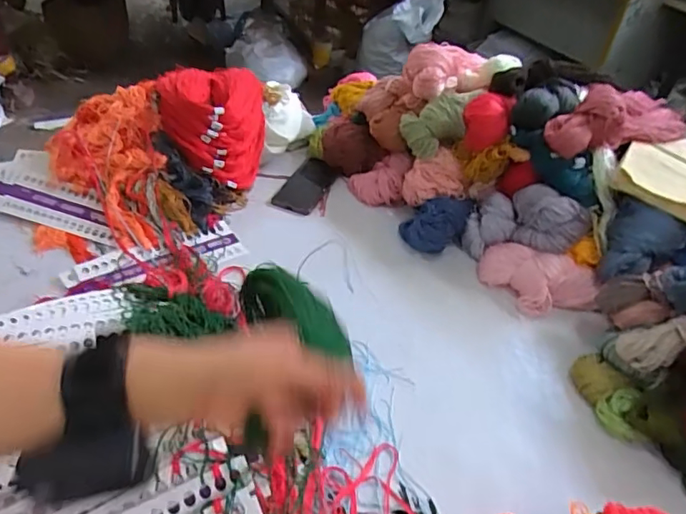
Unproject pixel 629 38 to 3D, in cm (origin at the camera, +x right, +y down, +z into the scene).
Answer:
(111.6, -85.9, 215.9)

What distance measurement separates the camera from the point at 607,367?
70.9 cm

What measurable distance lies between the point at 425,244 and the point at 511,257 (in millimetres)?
128

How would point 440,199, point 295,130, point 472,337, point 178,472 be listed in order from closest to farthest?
point 178,472, point 472,337, point 440,199, point 295,130

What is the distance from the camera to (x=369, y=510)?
563 millimetres

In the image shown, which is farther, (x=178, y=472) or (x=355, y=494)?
(x=355, y=494)

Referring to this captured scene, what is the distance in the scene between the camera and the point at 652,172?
0.820 meters

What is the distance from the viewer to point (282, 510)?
1.720 ft

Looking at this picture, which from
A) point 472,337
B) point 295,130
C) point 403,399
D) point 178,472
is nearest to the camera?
point 178,472

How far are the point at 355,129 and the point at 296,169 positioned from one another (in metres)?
0.136

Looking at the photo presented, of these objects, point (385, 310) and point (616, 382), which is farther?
point (385, 310)

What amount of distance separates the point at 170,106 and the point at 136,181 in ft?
0.493

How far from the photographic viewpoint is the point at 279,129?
990 mm

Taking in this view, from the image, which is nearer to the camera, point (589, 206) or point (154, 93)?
point (589, 206)

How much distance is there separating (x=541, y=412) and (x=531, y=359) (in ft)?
0.272

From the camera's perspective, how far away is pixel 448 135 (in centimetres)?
88.8

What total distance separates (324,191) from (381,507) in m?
0.562

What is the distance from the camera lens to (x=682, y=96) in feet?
7.631

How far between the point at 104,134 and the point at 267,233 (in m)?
0.328

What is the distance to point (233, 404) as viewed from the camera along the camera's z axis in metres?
0.342

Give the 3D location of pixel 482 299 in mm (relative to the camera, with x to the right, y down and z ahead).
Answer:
(207, 63, 824)

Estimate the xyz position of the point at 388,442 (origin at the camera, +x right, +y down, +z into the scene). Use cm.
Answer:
(5.0, 21.1, 62.5)

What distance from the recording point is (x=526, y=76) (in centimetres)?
90.2
